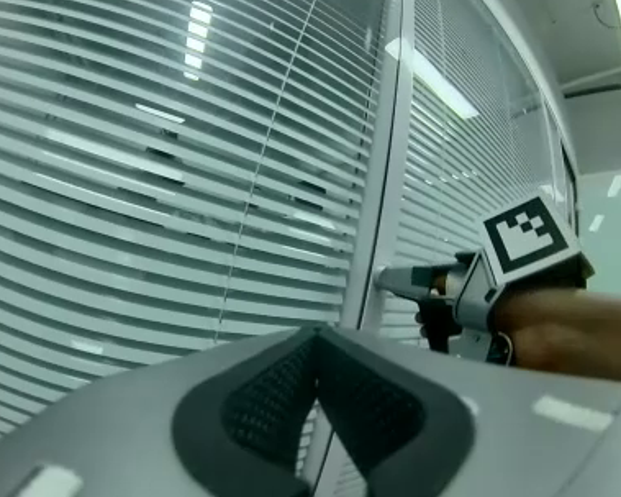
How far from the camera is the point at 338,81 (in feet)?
0.993

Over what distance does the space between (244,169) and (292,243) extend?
9.9cm

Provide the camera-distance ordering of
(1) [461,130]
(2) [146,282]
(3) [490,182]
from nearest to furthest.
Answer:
(2) [146,282] < (1) [461,130] < (3) [490,182]

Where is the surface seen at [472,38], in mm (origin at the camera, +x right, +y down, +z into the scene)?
(521, -653, 524)

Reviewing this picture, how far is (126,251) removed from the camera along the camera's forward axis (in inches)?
8.12

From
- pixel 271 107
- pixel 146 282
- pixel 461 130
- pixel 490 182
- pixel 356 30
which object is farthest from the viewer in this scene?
pixel 490 182

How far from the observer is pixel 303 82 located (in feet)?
0.922

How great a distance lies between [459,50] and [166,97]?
729 millimetres

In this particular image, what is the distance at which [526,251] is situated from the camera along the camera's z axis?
146 mm

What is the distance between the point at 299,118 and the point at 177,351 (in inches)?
11.58

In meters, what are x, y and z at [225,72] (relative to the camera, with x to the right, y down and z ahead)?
(-0.100, -0.197, 0.232)

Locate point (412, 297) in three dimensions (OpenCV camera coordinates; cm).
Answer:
(10.2, 5.2, 24.1)

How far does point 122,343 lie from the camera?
206mm

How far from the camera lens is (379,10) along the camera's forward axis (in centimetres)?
33.7

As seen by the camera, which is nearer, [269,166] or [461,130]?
[269,166]

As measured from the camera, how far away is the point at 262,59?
9.89 inches

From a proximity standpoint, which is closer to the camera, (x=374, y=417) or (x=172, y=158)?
(x=374, y=417)

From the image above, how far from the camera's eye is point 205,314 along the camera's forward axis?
244mm

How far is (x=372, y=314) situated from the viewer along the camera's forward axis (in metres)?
0.310

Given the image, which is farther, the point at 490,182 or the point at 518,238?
the point at 490,182

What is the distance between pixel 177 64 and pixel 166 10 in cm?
7.8

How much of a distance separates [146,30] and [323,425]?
1.754 ft

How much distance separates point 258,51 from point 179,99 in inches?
4.68
